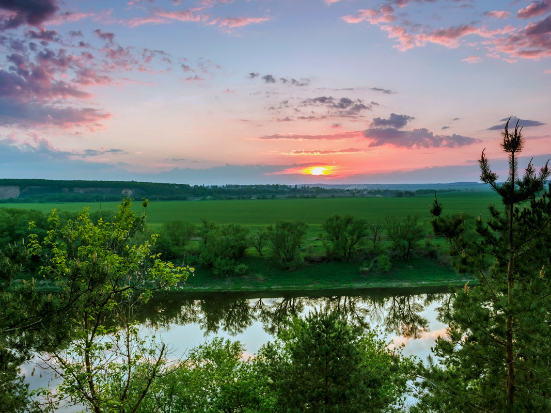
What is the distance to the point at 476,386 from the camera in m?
10.8

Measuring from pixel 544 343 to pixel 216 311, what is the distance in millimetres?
29462

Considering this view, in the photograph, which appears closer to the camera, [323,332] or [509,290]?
[509,290]

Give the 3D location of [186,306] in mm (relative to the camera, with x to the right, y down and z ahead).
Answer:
(-8908, 10112, 36545)

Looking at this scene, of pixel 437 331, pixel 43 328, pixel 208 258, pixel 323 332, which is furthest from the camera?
pixel 208 258

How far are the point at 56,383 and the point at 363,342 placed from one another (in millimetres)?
16536

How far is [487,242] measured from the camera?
9794mm

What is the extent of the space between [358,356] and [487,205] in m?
5.67

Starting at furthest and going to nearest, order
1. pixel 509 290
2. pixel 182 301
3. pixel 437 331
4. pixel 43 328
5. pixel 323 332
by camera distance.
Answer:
pixel 182 301
pixel 437 331
pixel 323 332
pixel 509 290
pixel 43 328

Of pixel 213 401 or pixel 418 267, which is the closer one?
pixel 213 401

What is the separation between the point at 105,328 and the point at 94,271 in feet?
8.20

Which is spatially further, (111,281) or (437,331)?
(437,331)

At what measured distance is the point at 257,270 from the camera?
45.5m

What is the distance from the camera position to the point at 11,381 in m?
8.87

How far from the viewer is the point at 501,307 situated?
787 cm

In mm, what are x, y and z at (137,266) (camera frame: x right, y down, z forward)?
(-3134, 1363, 8306)

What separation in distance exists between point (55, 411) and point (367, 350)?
14.9m

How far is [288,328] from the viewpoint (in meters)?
26.6

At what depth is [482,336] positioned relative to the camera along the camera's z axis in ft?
28.4

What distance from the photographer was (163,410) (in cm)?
1308

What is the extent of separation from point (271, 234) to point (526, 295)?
39.0 metres

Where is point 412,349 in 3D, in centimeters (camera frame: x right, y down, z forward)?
(928, 969, 2423)

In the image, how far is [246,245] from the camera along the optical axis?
47407 mm
